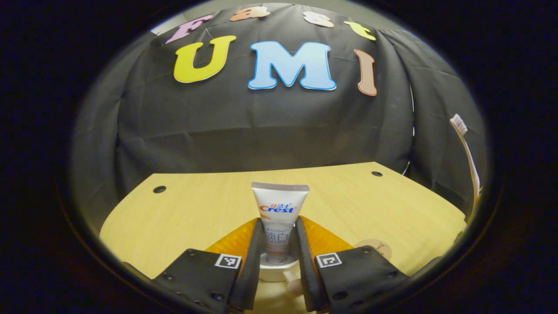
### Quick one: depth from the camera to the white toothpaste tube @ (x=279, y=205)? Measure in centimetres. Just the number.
12.1

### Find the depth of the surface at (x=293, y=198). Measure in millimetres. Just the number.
119

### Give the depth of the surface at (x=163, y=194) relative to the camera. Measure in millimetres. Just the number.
333

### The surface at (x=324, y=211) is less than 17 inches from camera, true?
Yes.

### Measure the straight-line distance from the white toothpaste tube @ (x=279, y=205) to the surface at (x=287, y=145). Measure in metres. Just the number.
0.517

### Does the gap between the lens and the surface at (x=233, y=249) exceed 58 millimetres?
Yes.

